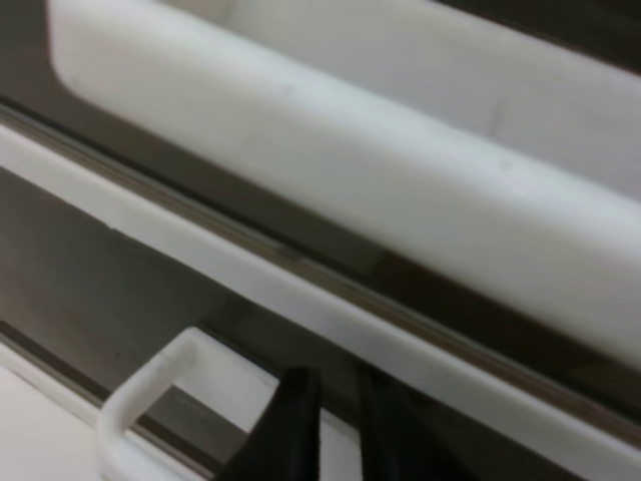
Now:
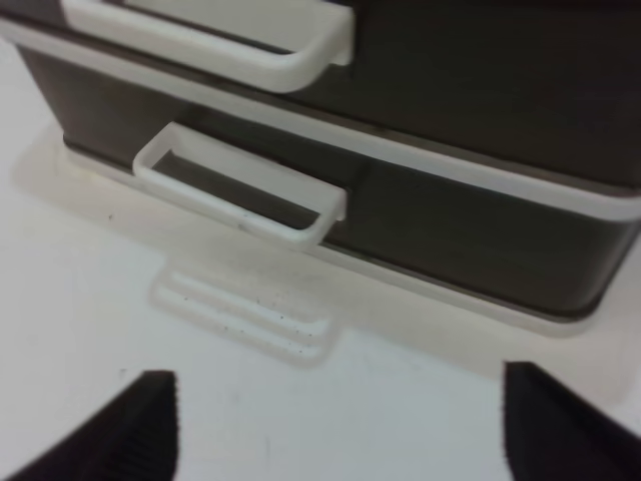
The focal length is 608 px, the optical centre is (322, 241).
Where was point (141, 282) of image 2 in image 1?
out of view
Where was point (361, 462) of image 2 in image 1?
out of view
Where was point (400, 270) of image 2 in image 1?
out of view
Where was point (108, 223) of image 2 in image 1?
out of view
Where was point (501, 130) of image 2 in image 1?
out of view
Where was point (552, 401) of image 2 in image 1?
on the gripper
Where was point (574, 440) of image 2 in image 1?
on the gripper
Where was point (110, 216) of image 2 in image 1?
out of view
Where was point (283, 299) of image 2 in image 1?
out of view
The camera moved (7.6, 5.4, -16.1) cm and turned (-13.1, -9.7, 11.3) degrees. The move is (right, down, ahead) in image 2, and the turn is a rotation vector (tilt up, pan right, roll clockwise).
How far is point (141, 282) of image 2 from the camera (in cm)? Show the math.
In image 1: out of view, so can't triangulate
Estimated depth ~ 33.3 cm
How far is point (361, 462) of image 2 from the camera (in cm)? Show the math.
In image 1: out of view, so can't triangulate
Estimated depth ~ 27.6 cm
